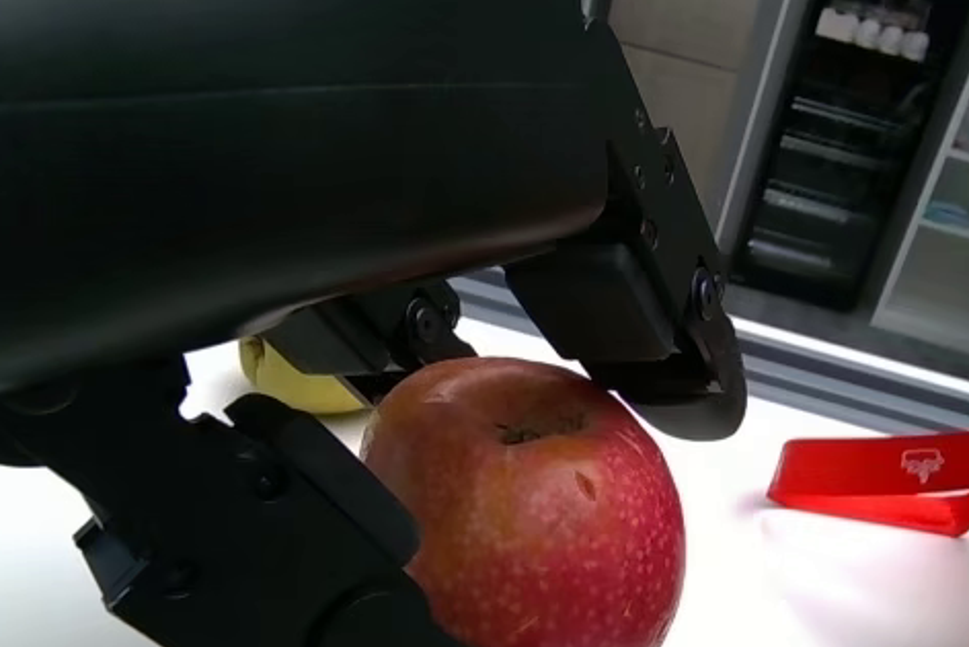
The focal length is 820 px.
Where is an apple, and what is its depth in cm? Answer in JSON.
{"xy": [530, 535], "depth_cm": 12.4}
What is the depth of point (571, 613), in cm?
12.6
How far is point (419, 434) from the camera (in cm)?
13.4
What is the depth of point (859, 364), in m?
0.496
